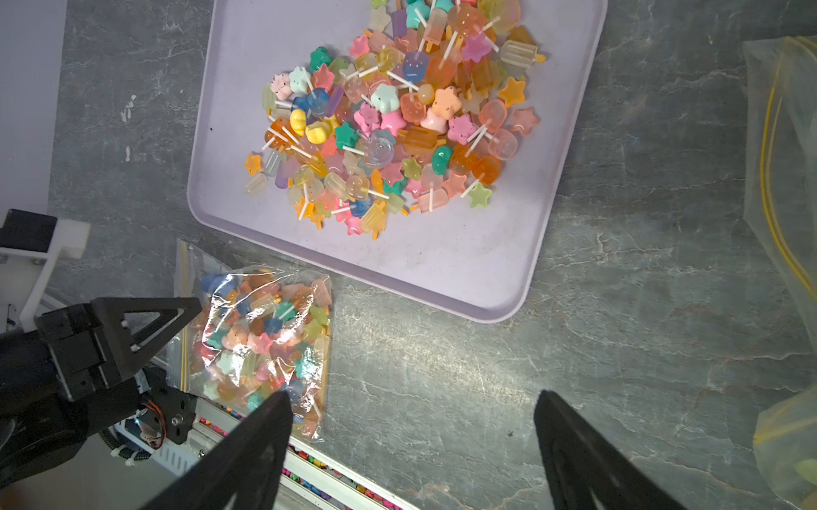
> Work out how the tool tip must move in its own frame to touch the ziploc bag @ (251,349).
Left by 17.7 cm; down by 14.6 cm; forward by 17.2 cm.
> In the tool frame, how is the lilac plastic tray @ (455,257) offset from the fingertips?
Right by 3.9 cm; down by 3.4 cm; forward by 16.6 cm.
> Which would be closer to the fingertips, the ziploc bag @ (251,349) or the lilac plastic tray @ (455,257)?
The lilac plastic tray.
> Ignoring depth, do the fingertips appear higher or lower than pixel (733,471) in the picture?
Higher.
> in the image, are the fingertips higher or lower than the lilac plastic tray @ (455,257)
Lower.
